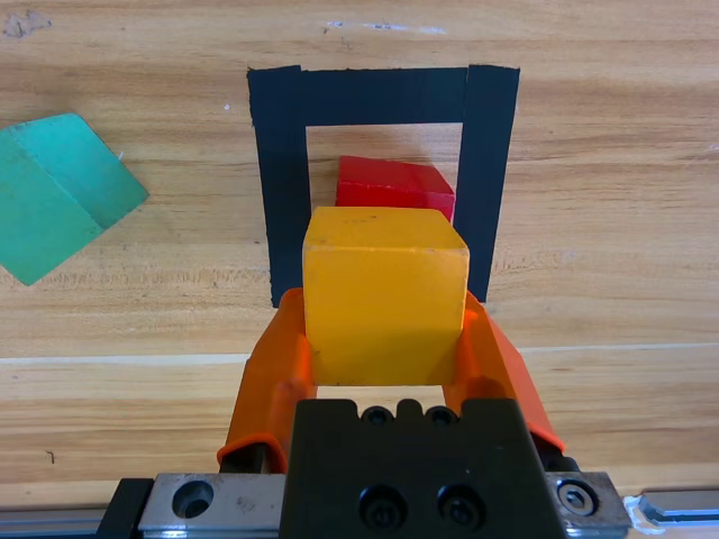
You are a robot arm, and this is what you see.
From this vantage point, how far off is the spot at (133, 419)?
approx. 24.1 centimetres
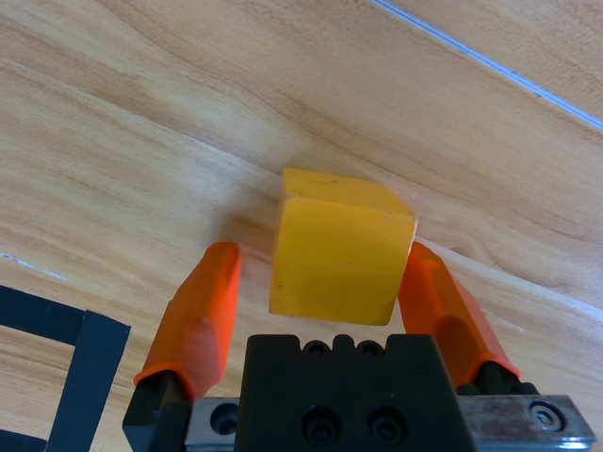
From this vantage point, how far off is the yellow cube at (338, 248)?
approx. 10.9 centimetres
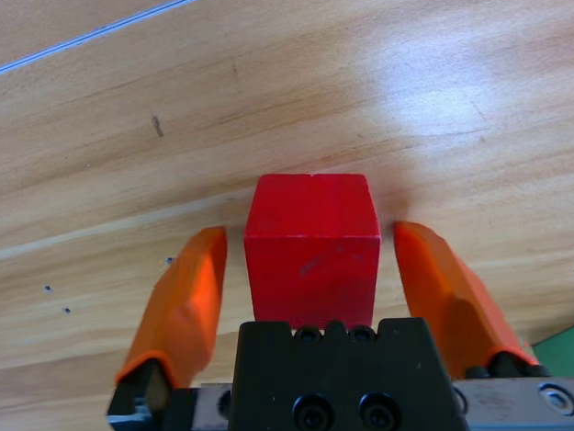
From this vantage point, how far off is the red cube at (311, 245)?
approx. 10.5 centimetres
